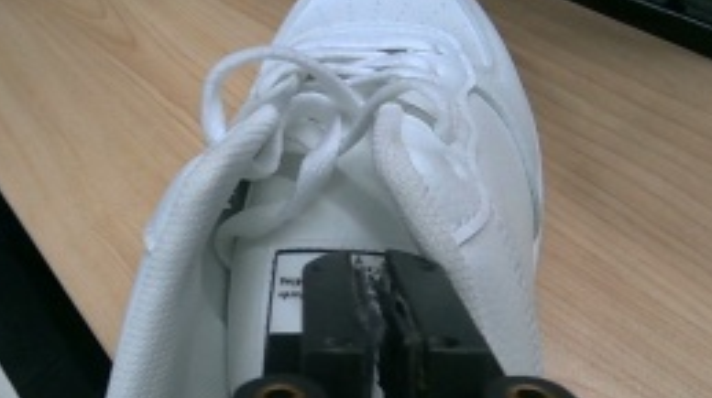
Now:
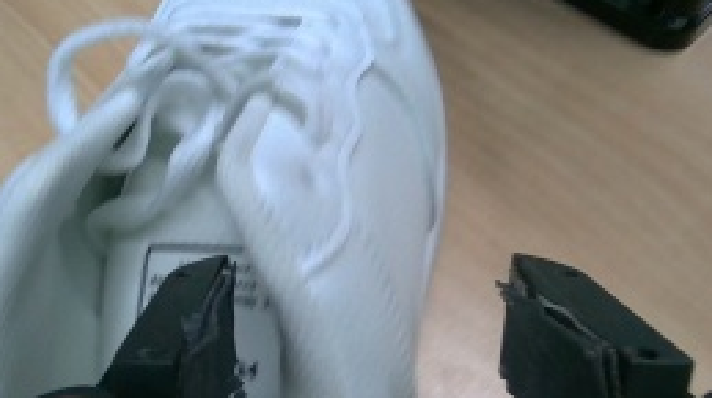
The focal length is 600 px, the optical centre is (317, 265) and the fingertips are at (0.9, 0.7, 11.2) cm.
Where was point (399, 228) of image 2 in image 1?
[517, 225]
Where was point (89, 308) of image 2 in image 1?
[217, 317]
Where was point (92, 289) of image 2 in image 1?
[219, 299]
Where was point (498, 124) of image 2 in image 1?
[588, 146]
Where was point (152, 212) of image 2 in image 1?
[280, 219]
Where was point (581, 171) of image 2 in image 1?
[677, 187]
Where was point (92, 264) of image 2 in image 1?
[219, 275]
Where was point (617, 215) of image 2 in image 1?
out of view
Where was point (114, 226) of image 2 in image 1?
[240, 236]
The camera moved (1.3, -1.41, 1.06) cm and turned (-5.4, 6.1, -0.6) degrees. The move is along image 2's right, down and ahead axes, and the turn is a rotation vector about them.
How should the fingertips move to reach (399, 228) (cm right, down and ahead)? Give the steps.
Match in image 1: (517, 225)
Lens distortion: small
Corrected for the turn = (517, 225) rotated by (5.4, -6.1, 0.6) degrees = (451, 171)
Disparity in y = 171 − 228 = -57 px
Pixels from centre = 171 − 265 = -94 px
Depth = (focal length × move down − pixels from centre × move ahead) ÷ disparity = (600 × (-1.41) − (-94) × 1.06) ÷ (-57) = (-846 − (-99.64)) ÷ (-57) = -746.36 ÷ (-57) = 13.1 cm
Right of the camera = (x − centre x) × depth ÷ focal length = (399 − 317) × 13.1 ÷ 600 = 1.8 cm
Down from the camera = (y − centre y) × depth ÷ focal length = (228 − 265) × 13.1 ÷ 600 = -0.8 cm
From the fingertips = (right, down, depth) − fingertips = (1.8, -0.8, 13.1) − (0.9, 0.7, 11.2) = (0.9, -1.5, 1.9) cm
Would the fingertips close on that exact spot? no
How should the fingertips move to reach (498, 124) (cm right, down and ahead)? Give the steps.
Match in image 1: (588, 146)
Lens distortion: small
Corrected for the turn = (588, 146) rotated by (5.4, -6.1, 0.6) degrees = (521, 95)
Disparity in y = 95 − 124 = -29 px
Pixels from centre = 95 − 265 = -170 px
Depth = (focal length × move down − pixels from centre × move ahead) ÷ disparity = (600 × (-1.41) − (-170) × 1.06) ÷ (-29) = (-846 − (-180.2)) ÷ (-29) = -665.8 ÷ (-29) = 23.0 cm
Right of the camera = (x − centre x) × depth ÷ focal length = (498 − 317) × 23.0 ÷ 600 = 6.9 cm
Down from the camera = (y − centre y) × depth ÷ focal length = (124 − 265) × 23.0 ÷ 600 = -5.4 cm
From the fingertips = (right, down, depth) − fingertips = (6.9, -5.4, 23.0) − (0.9, 0.7, 11.2) = (6.0, -6.1, 11.8) cm
Would the fingertips close on that exact spot? no
